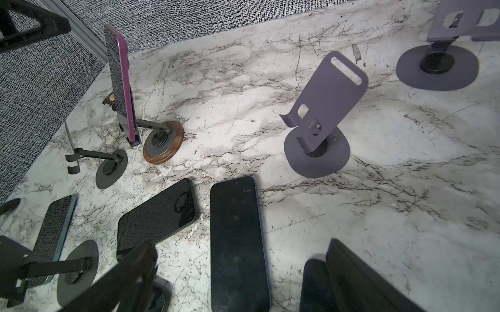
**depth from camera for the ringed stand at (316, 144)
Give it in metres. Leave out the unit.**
0.190

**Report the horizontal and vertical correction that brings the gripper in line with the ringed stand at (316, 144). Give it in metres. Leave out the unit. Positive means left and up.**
-0.078, +0.009

